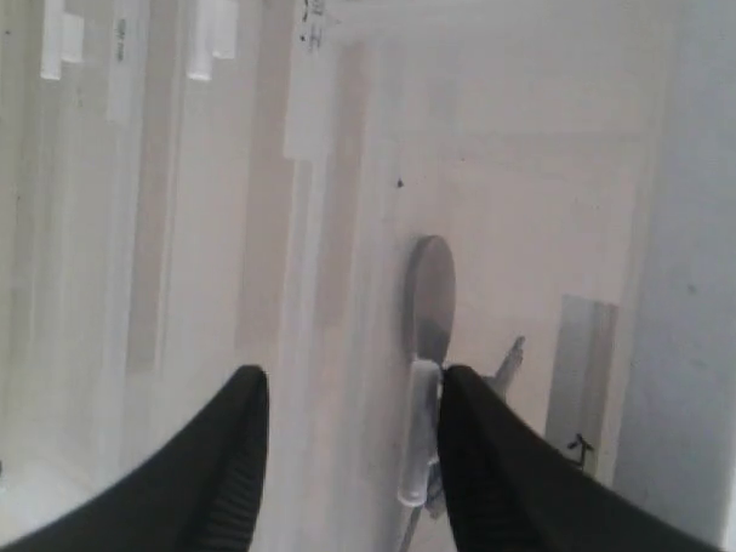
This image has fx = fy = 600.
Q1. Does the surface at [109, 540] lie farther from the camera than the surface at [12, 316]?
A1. No.

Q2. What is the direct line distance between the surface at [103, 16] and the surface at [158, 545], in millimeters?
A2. 218 millimeters.

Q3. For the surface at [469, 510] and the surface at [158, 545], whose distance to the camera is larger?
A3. The surface at [469, 510].

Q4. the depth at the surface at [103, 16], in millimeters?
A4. 223 millimeters.

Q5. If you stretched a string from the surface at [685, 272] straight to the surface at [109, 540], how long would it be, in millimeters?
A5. 94 millimeters.

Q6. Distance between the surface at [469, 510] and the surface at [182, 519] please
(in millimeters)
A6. 49 millimeters.

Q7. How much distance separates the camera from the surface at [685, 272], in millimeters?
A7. 103 millimeters.

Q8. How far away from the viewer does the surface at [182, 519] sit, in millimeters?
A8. 68 millimeters.

